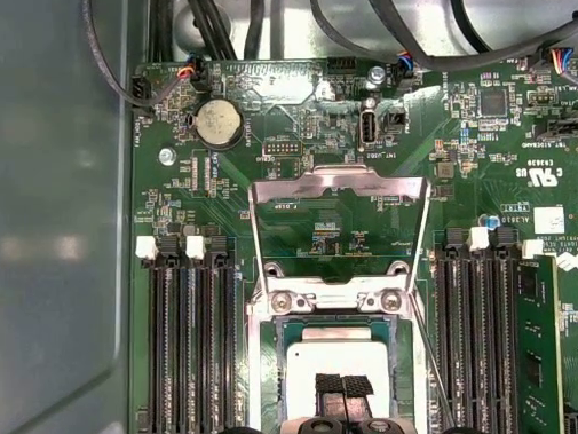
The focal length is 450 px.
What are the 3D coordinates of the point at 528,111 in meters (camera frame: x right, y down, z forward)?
(0.107, -0.047, 0.196)

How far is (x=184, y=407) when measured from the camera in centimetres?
19.8

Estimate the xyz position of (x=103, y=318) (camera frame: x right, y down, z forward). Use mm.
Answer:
(-74, 41, 185)

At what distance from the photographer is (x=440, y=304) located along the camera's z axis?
0.193 meters

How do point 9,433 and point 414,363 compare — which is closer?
point 9,433

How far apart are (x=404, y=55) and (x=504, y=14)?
2.93 inches

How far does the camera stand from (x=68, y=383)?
0.158 m

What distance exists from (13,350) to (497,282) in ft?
0.580

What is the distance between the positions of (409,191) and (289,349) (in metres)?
0.085

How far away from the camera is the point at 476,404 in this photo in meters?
0.190

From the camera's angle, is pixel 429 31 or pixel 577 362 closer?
pixel 577 362

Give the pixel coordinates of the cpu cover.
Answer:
(337, 184)

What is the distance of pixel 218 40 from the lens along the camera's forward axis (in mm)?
217

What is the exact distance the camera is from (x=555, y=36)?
187mm

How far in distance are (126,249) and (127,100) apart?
0.064 metres

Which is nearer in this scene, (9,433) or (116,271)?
(9,433)

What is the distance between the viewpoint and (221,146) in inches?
7.88

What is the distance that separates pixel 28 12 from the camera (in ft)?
0.450
